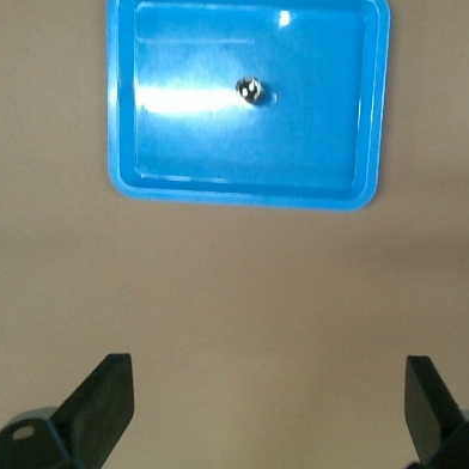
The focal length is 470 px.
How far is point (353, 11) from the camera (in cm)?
55.4
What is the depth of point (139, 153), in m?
0.59
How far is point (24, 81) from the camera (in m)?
0.58
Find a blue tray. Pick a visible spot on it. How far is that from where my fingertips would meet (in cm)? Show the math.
Where the fingertips would meet: at (269, 381), depth ≈ 16.4 cm
Blue tray: at (189, 140), depth ≈ 59.1 cm
Forward = object depth − fingertip depth = 59.1 − 16.4 = 42.7 cm
Right of the fingertips ≈ -12.8 cm
Down from the fingertips ≈ -14.6 cm
Distance = √(forward² + right² + down²) = √(42.7² + (-12.8)² + (-14.6)²) = 46.9 cm
